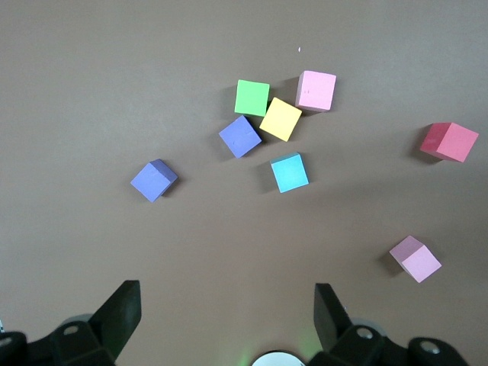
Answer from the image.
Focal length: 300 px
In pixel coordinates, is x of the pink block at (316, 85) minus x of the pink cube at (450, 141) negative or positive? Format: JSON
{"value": "negative"}
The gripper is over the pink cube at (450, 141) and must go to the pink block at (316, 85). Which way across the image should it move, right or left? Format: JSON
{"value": "left"}
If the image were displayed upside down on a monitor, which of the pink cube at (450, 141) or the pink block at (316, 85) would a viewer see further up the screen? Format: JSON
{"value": "the pink cube"}
